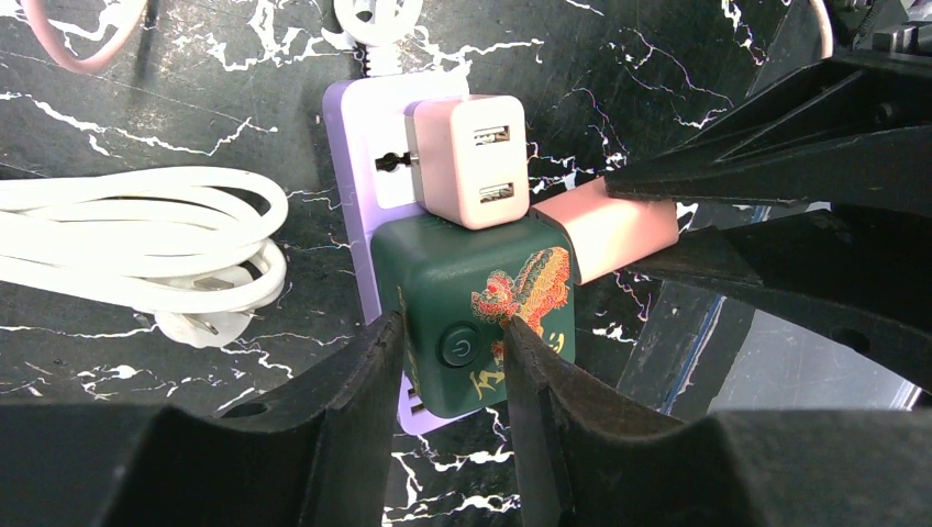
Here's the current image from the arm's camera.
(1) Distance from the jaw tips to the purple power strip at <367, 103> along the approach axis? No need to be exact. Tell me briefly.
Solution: Close to 0.07 meters.
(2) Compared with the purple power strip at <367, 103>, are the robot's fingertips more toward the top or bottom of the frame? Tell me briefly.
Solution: The robot's fingertips are nearer the bottom of the frame than the purple power strip at <367, 103>.
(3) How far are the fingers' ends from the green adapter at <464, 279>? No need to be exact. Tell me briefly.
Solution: It measures 0.02 meters.
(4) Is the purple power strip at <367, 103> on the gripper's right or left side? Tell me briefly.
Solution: For the purple power strip at <367, 103>, it's left.
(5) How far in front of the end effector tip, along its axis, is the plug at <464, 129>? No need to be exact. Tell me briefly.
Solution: 0.04 meters forward.
